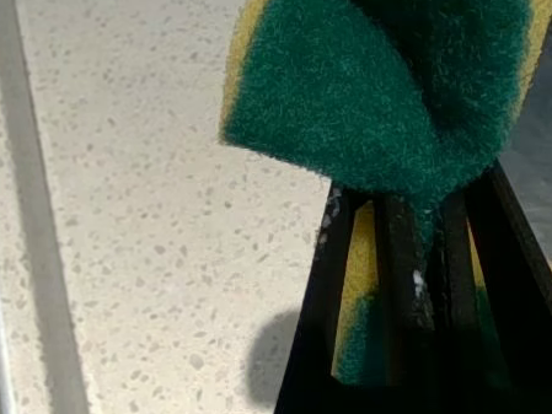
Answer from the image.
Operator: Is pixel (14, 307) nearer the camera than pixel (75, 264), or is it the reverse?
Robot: pixel (14, 307)
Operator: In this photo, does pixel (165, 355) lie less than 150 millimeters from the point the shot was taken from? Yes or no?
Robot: no
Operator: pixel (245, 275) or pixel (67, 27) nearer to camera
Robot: pixel (245, 275)
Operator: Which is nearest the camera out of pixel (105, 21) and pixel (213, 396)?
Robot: pixel (213, 396)
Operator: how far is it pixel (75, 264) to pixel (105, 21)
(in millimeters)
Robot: 121 millimeters
